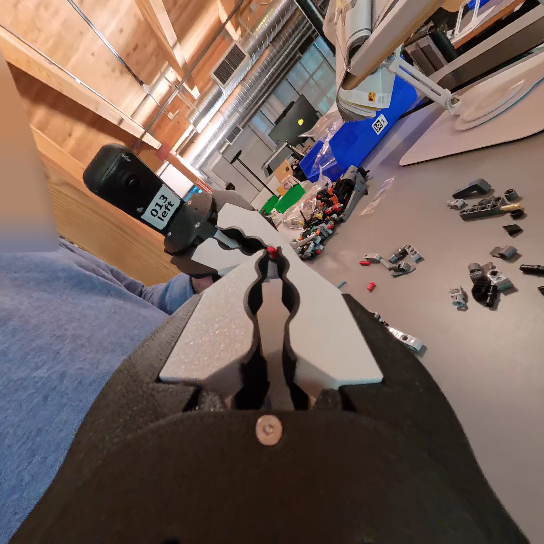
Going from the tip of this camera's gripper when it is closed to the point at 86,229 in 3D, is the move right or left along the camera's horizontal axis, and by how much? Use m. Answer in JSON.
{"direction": "left", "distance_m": 0.579}

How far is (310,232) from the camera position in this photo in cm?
47.2

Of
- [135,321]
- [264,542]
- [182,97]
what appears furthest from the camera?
[182,97]

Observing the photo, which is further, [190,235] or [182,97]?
[182,97]

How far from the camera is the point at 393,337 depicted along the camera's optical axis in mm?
76

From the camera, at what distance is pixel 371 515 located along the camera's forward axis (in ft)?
0.127

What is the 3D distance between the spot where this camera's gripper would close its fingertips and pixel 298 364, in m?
0.094

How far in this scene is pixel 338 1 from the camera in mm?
360

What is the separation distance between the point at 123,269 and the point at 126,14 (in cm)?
371.5

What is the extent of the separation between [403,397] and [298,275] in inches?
2.37

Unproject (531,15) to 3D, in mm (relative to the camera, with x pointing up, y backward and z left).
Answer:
(452, -402, -457)

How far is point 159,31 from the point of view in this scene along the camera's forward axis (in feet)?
9.233

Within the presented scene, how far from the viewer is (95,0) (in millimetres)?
2276

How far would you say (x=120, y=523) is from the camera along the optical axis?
0.038 meters

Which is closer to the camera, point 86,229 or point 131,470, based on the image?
point 131,470

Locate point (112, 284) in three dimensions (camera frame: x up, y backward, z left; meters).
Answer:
(-0.017, -0.295, 0.206)

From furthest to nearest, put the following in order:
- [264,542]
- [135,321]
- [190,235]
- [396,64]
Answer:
[396,64] > [135,321] > [190,235] > [264,542]

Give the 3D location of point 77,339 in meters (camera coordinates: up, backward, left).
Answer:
(-0.060, -0.203, 0.173)

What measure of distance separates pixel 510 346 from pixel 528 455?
57 mm

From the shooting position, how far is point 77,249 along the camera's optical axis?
352mm

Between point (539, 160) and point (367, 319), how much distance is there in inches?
10.57

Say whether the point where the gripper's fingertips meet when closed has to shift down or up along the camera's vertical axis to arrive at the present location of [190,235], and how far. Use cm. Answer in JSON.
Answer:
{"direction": "up", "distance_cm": 2.0}

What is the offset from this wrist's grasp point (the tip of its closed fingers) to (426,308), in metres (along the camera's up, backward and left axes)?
(-0.047, -0.044, -0.133)

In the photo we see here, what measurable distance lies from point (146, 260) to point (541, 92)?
35.29 inches

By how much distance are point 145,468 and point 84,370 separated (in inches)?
8.03

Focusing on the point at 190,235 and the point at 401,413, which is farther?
the point at 190,235

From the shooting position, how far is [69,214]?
0.692 m
